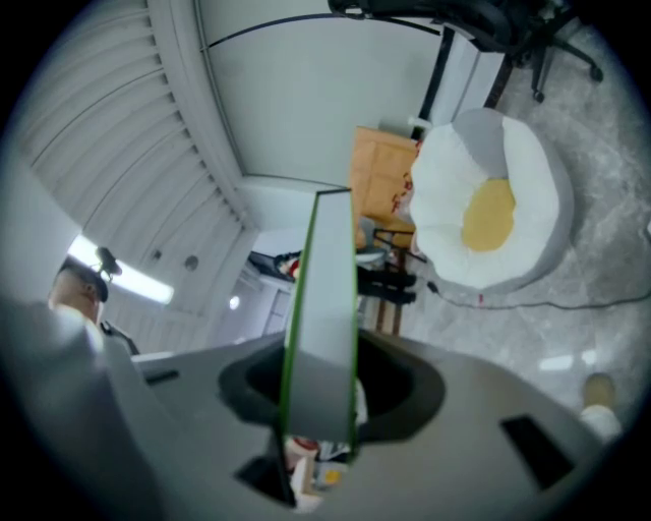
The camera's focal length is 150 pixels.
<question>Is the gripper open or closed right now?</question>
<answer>The gripper is closed around an object, with its black fingers on either side of it.</answer>
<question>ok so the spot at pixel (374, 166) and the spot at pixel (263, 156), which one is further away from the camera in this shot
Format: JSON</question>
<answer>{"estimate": "spot at pixel (263, 156)"}</answer>
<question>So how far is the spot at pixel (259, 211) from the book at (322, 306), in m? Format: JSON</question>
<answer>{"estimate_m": 2.70}</answer>
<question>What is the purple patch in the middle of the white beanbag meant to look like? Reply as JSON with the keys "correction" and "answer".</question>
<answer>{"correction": "The patch is yellow, not purple.", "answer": "It looks like the yolk of a fried egg."}</answer>
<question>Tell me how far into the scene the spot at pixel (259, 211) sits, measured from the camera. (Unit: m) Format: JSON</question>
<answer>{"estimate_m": 2.39}</answer>
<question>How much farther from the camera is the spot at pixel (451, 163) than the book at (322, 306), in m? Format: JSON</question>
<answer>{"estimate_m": 0.50}</answer>
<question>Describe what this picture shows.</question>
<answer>A sideways fisheye view of an indoor room shows a gripper holding a long pale object with green edges, with a beanbag on a grey floor and a person at the side.</answer>
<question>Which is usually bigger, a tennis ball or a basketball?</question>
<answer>A basketball is bigger than a tennis ball.</answer>
